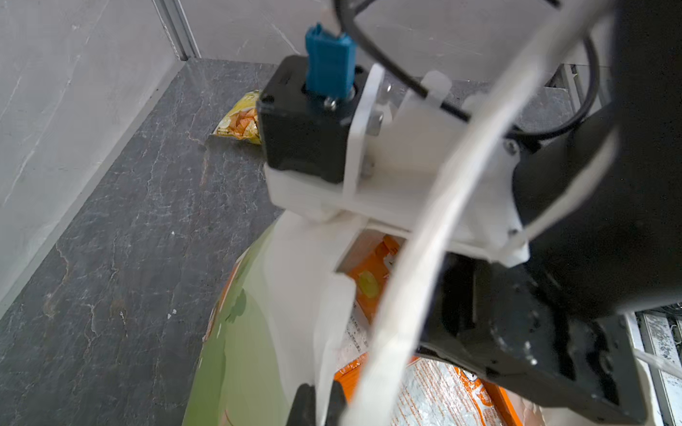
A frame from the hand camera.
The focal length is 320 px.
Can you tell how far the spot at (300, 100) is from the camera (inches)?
It's roughly 3.9 in from the lens.
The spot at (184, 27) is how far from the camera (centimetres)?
About 64.9 cm from the camera.
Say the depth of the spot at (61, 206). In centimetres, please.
The depth is 45.5 cm.
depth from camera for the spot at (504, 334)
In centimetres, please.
I'd estimate 9.2 cm.
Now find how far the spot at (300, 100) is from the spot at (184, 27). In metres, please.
Roughly 0.708 m in a straight line.
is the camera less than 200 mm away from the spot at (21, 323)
nope
